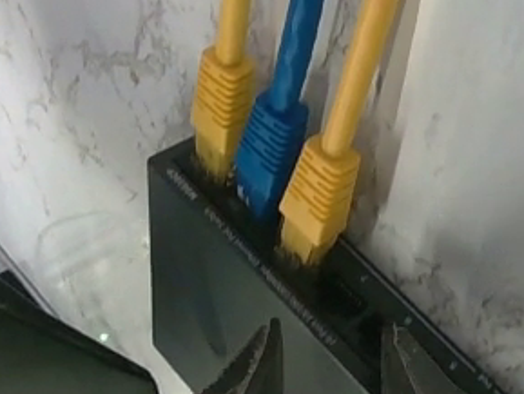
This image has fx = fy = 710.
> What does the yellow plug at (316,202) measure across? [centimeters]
1.3 centimetres
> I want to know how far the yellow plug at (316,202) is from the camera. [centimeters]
14.6 centimetres
